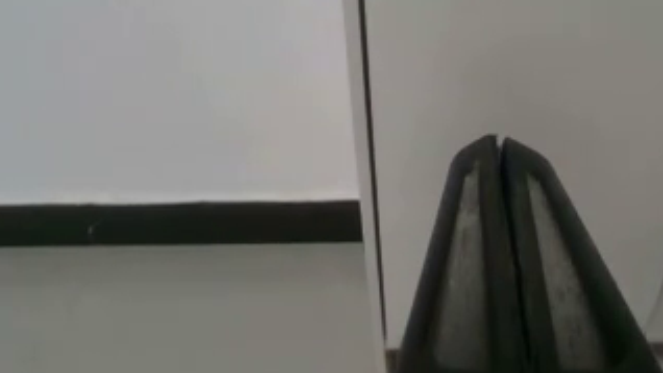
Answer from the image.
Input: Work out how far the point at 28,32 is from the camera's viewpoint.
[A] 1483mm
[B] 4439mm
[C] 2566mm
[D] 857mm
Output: D
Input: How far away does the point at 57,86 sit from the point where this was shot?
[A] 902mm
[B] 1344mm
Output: A
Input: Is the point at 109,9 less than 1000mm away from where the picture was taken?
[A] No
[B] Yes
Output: B
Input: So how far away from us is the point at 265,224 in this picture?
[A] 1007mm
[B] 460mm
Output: A
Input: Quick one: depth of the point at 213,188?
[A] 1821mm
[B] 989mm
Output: B
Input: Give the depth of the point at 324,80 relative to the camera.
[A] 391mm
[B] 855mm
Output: B
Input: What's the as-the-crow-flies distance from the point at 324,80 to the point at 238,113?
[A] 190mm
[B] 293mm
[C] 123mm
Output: C
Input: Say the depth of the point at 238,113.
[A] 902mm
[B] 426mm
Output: A
